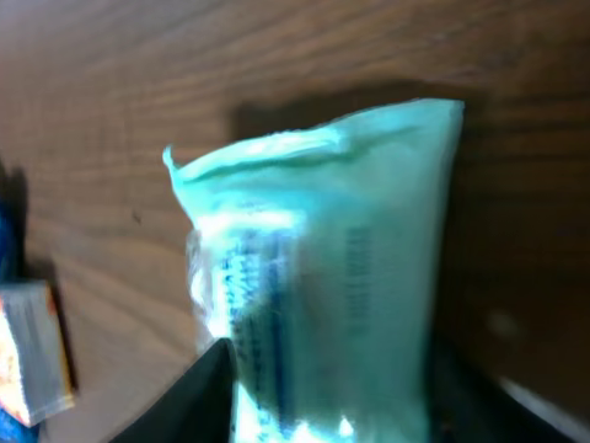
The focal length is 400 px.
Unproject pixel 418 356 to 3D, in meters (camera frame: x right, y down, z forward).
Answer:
(0.026, 0.028, 0.081)

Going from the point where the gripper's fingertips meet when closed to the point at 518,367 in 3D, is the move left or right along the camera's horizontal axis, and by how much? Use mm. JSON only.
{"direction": "right", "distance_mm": 44}

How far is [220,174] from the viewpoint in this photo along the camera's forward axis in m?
0.10

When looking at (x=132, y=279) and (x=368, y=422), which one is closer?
(x=368, y=422)

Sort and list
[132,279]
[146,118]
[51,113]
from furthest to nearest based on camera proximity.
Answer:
[51,113] > [132,279] > [146,118]

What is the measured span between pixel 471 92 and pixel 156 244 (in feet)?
0.43

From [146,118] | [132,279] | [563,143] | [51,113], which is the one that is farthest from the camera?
[51,113]

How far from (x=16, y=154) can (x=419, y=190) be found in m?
0.25

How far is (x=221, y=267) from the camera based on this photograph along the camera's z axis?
0.09 m

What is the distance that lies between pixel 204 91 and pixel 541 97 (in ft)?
0.33

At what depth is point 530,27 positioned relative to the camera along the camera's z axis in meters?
0.07

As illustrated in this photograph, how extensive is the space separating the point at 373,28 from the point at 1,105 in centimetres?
24.4

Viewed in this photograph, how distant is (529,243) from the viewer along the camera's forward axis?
0.263 feet

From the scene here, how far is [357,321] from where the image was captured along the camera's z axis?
0.259 ft

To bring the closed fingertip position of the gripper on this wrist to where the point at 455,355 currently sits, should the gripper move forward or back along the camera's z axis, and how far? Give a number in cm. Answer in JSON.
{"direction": "back", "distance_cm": 2.0}

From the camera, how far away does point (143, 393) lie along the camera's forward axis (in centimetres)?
19.3

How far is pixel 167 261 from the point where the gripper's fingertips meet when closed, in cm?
8.9

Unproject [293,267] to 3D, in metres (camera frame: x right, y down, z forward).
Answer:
(0.000, 0.009, 0.080)

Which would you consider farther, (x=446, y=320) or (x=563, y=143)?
(x=446, y=320)

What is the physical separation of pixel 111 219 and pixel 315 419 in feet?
0.47

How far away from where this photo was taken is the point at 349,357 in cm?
8.0

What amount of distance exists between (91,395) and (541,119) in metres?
0.26

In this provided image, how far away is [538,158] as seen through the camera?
0.251 feet

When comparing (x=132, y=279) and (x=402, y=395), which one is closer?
(x=402, y=395)

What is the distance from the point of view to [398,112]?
0.08m

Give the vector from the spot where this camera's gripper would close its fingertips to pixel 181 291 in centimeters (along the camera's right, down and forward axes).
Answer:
(-5.0, -0.7, 6.5)

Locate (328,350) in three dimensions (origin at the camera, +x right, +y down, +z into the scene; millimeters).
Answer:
(7, 26, 80)
